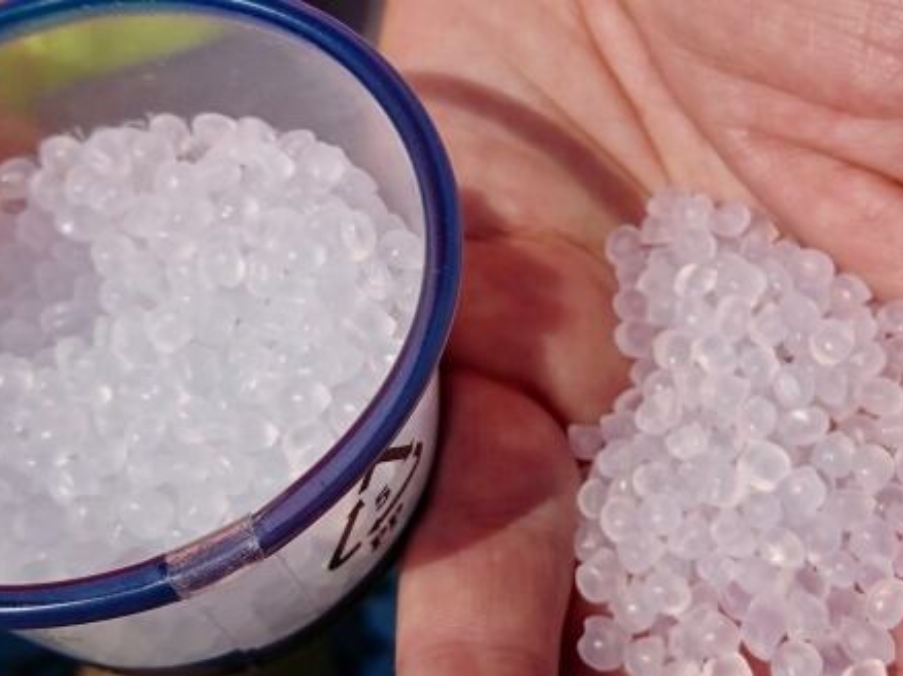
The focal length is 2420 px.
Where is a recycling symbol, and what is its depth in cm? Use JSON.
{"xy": [378, 503], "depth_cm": 31.7}
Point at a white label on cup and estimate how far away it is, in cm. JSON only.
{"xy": [273, 578], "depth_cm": 31.7}
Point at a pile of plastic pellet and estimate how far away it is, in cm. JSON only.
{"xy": [763, 477], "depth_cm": 33.9}
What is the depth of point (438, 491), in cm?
33.8
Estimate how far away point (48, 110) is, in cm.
36.3
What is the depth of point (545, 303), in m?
0.357
